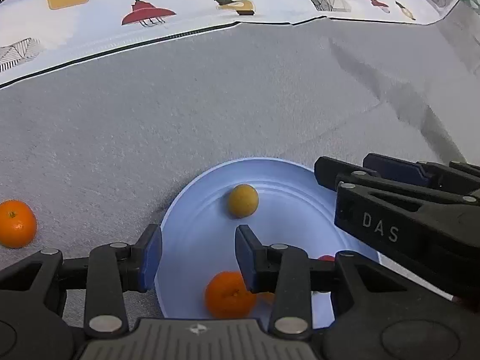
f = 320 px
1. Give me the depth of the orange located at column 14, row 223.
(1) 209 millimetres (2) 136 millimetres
(1)
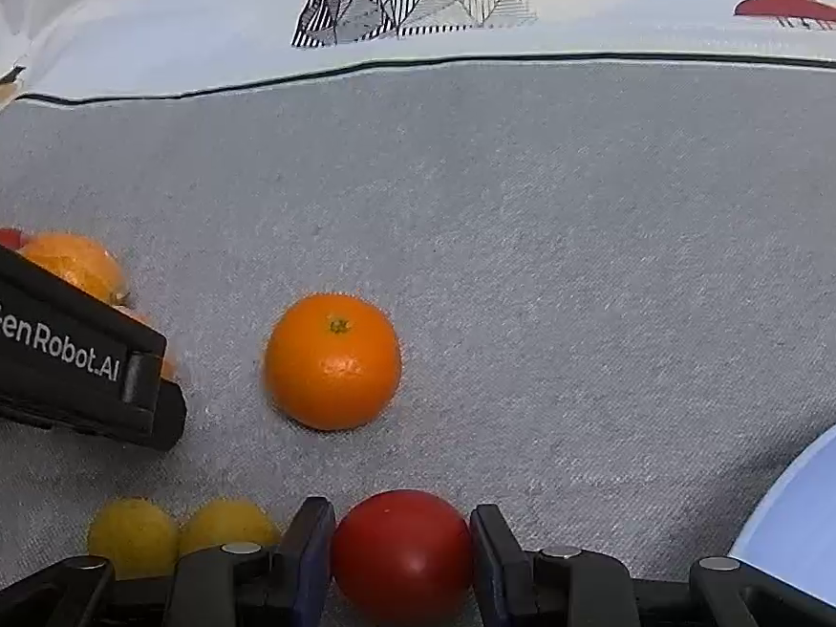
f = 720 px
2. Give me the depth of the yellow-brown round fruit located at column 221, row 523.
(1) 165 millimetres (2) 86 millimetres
(1)
